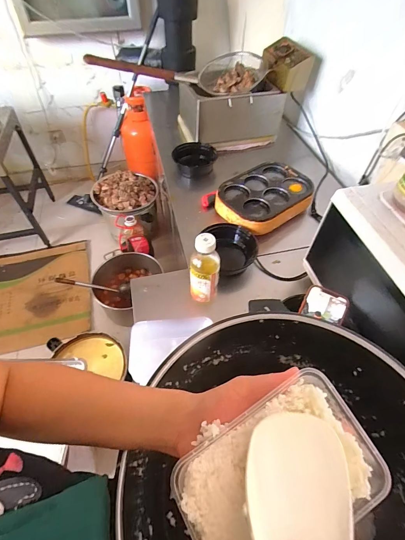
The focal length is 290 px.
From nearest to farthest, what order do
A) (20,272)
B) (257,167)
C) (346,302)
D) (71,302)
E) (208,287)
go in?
(346,302)
(208,287)
(257,167)
(71,302)
(20,272)

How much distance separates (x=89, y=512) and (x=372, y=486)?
0.23 metres

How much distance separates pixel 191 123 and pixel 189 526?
139.4cm

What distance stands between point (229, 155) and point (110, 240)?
1.12 metres

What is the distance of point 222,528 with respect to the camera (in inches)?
9.08

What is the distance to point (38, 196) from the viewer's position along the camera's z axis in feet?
7.09

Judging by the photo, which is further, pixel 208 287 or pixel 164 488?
pixel 208 287

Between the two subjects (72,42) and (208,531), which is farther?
(72,42)

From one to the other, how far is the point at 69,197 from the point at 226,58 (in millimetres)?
1556

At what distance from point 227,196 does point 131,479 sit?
2.381 ft

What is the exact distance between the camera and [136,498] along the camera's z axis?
0.34 meters

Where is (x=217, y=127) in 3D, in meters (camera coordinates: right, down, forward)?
(0.057, -0.545, 1.087)

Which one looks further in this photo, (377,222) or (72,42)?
(72,42)

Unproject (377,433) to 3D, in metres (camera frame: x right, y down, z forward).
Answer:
(0.259, 0.242, 0.433)

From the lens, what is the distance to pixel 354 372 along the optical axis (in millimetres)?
422

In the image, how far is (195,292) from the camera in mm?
683

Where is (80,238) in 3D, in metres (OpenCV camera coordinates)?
(-0.875, -0.227, 2.040)

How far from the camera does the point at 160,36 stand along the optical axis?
1.63m

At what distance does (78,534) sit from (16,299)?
1810mm

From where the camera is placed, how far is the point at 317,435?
0.865ft

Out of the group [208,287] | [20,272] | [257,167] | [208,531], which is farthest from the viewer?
[20,272]

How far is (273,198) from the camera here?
0.88 m

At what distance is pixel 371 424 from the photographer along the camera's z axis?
43.8cm
